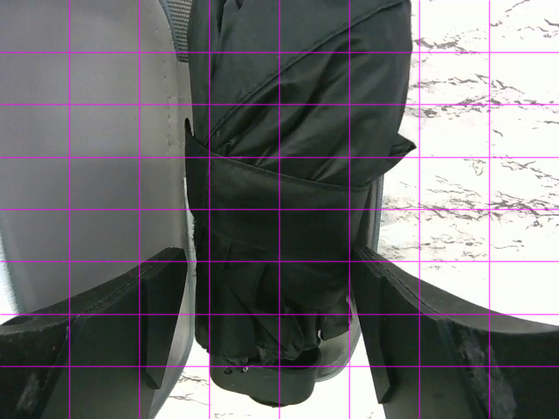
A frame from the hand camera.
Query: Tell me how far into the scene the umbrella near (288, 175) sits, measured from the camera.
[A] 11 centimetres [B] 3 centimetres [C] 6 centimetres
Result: A
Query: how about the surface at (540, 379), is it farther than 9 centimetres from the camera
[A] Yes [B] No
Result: B
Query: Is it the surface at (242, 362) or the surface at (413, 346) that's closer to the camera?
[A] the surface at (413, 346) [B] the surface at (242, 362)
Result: A
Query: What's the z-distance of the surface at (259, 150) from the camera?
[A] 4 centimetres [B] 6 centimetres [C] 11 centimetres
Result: C
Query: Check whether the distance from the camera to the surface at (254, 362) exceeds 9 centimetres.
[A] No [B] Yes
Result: B
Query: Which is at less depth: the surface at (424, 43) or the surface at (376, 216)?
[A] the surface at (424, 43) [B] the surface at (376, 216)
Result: A
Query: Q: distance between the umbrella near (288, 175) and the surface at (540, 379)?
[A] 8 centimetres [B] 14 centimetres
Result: A
